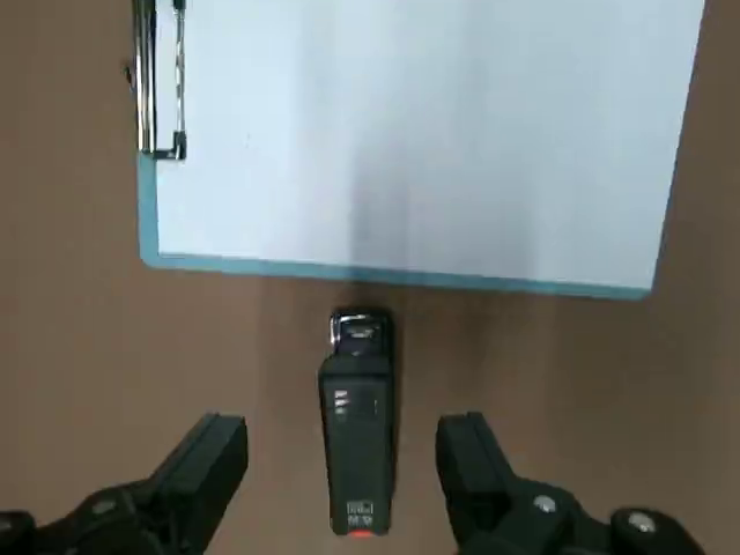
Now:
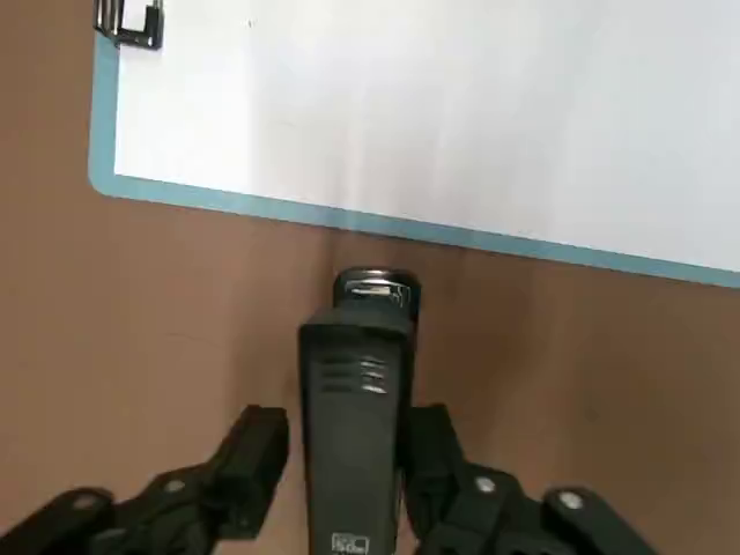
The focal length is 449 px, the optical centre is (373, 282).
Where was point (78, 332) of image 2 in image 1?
[143, 374]
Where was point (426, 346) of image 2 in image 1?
[409, 364]
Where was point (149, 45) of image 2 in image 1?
[177, 158]
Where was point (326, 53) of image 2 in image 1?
[312, 150]
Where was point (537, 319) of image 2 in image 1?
[495, 337]
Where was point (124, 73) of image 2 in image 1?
[160, 180]
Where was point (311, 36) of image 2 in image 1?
[299, 138]
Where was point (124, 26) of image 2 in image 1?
[158, 146]
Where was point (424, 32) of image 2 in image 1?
[386, 127]
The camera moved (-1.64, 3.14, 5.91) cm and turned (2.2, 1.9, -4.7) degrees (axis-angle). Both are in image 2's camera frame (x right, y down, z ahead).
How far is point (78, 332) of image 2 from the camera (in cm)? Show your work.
In image 1: (143, 374)
Lens distortion: small
Without the rotation = (143, 374) rotated by (-2.2, -1.9, 4.7) degrees = (114, 374)
Disparity in y = 374 - 332 = 42 px
Pixels from centre = 374 - 282 = 92 px
Depth = (focal length * move down - pixels from centre * move ahead) / disparity = (449 * 3.14 - 92 * 5.91) / 42 = (1409.86 - 543.72) / 42 = 866.14 / 42 = 20.6 cm
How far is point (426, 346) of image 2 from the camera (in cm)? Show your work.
In image 1: (409, 364)
Lens distortion: small
Without the rotation = (409, 364) rotated by (-2.2, -1.9, 4.7) degrees = (387, 384)
Disparity in x = 387 - 426 = -39 px
Pixels from centre = 387 - 373 = 14 px
Depth = (focal length * move right - pixels from centre * move ahead) / disparity = (449 * (-1.64) - 14 * 5.91) / (-39) = (-736.36 - 82.74) / (-39) = -819.1 / (-39) = 21.0 cm
